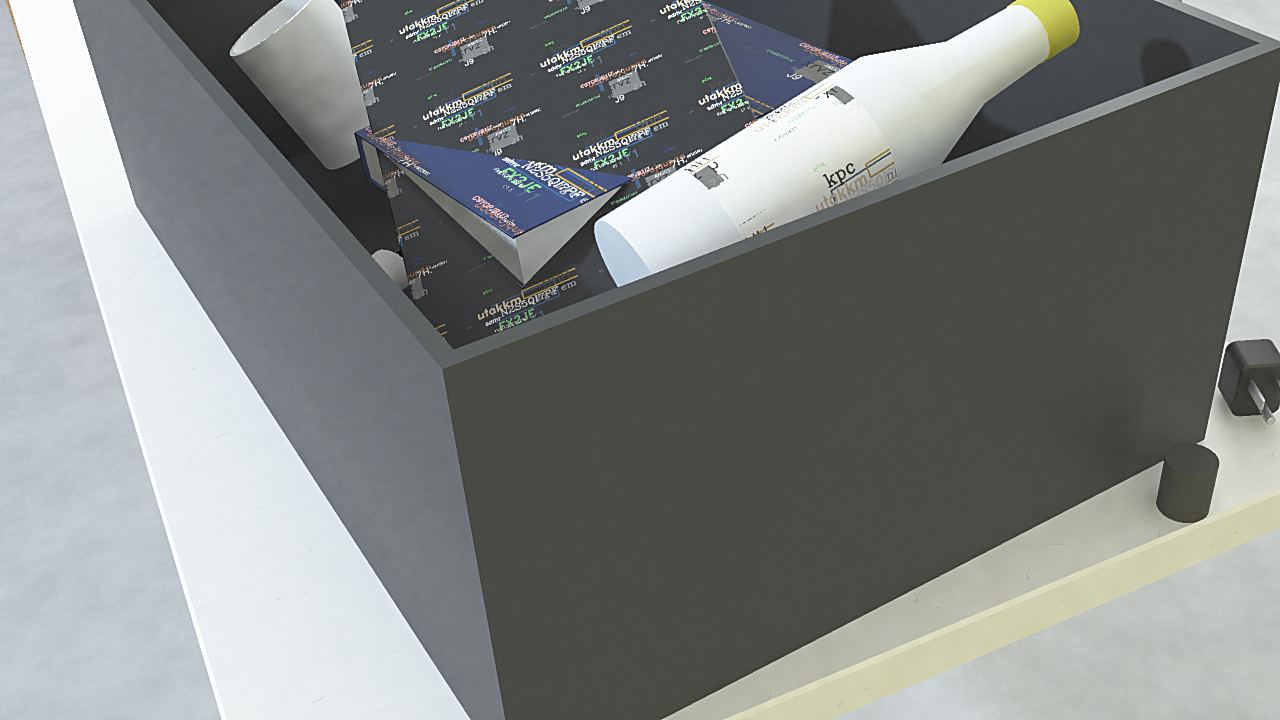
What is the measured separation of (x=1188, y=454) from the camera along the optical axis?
70.7cm

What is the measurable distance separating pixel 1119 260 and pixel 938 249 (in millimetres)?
114

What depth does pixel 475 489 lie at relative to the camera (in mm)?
513

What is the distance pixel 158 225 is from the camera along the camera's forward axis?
0.97 meters

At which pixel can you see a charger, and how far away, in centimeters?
(1251, 378), 75.8 centimeters

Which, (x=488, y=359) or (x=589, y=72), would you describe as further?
(x=589, y=72)

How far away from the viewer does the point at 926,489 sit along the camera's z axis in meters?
0.65

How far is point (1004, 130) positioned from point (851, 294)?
0.924 feet

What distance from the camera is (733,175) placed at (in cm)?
59.5

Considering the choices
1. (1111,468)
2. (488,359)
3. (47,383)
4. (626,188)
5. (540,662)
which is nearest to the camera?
(488,359)

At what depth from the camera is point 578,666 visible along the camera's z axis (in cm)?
58.9

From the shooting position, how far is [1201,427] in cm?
75.3

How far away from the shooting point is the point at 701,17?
72.1cm

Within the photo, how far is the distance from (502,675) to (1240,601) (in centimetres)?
114.1

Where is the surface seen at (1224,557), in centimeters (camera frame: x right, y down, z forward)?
(61.3, 20.7, 154.0)

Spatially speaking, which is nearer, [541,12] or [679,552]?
[679,552]

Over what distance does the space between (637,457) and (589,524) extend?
3.2cm

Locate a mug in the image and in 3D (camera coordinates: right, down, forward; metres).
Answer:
(308,75), at (-0.205, -0.176, 0.907)

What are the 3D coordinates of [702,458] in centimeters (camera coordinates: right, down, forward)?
(2.4, 3.8, 56.7)
